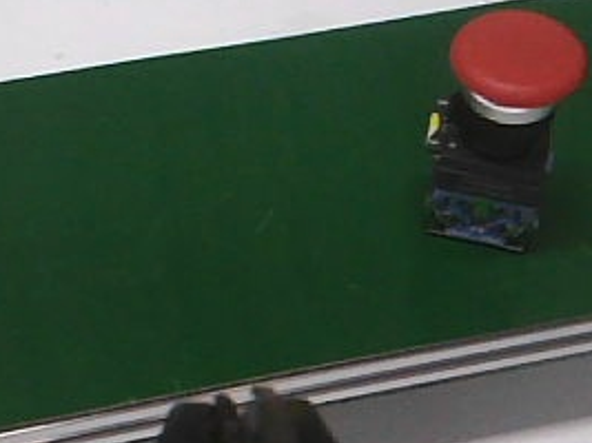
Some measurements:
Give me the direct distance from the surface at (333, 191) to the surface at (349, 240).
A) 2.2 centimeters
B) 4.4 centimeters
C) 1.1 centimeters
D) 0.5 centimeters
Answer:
A
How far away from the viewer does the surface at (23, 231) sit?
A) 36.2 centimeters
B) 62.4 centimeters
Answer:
A
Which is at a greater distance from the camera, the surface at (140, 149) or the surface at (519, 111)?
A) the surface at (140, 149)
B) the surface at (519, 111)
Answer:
A
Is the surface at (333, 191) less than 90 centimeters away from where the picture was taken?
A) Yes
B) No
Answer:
A
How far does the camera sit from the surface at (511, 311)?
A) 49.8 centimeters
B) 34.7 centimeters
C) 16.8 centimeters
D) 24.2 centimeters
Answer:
B
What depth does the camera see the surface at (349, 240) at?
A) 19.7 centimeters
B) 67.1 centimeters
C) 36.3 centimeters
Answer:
C
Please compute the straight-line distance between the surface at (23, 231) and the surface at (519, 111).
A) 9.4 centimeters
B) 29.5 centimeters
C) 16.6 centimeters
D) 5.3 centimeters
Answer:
C
